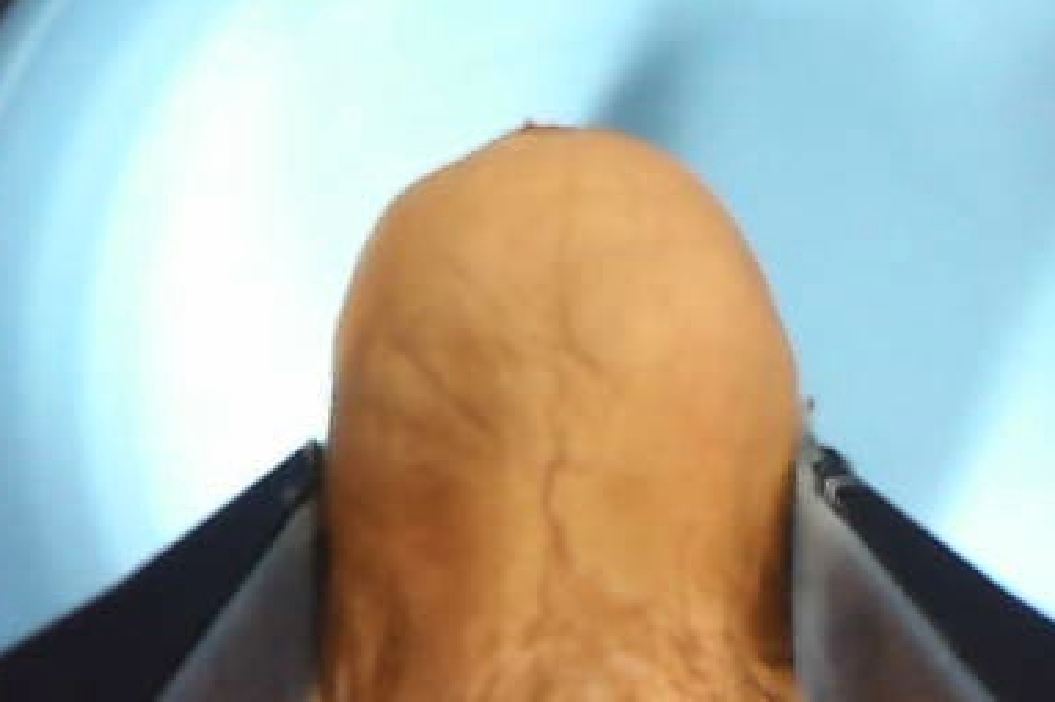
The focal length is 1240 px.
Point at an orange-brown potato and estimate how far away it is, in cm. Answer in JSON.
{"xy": [557, 480], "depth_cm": 10.6}
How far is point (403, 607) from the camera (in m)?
0.11
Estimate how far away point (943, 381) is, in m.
0.18
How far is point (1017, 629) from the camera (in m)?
0.09
